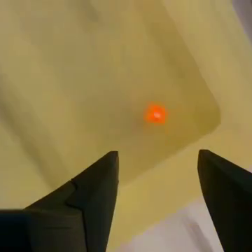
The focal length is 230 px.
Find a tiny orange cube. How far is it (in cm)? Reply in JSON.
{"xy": [155, 114], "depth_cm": 21.3}
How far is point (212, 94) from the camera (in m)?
0.215
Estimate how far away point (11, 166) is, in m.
0.207
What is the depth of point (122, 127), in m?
0.213
